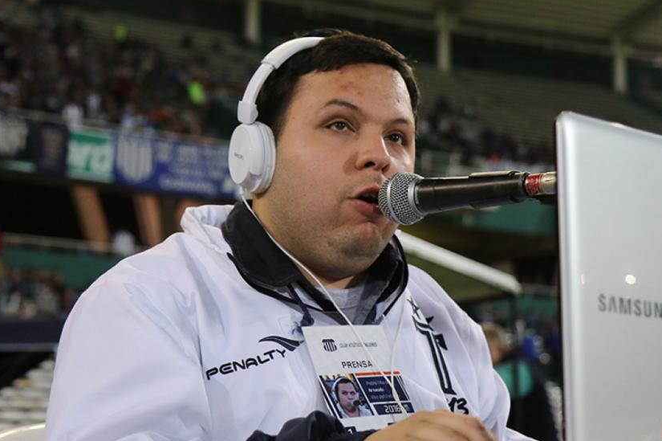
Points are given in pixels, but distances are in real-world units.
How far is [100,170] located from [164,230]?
220 cm

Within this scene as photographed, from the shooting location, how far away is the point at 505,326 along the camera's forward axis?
537 inches

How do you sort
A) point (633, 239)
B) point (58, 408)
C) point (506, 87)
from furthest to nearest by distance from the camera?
point (506, 87), point (58, 408), point (633, 239)

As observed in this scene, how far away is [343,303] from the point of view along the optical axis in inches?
68.9

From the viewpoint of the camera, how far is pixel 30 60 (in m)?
15.0

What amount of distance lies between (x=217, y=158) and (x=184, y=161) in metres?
0.48

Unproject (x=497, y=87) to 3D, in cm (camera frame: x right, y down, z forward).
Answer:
(374, -300, 2253)

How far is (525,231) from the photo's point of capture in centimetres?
1795

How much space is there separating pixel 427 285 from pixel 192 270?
21.8 inches

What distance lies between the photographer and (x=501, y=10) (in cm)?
2184

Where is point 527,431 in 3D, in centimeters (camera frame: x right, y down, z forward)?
(101, 108, 517)

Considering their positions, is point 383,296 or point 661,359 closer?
point 661,359

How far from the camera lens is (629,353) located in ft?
2.53

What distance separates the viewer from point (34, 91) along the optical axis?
14.3m

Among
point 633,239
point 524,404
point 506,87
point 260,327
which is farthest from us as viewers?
point 506,87

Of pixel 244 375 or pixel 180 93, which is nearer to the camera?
pixel 244 375

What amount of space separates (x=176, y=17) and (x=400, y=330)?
1945 centimetres

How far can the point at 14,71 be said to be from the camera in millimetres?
14382

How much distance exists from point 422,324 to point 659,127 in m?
21.5

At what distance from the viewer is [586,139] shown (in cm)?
77

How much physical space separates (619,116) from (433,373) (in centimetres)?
2111

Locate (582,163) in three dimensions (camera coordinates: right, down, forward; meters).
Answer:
(0.19, -0.04, 0.77)

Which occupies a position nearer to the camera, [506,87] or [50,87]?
[50,87]
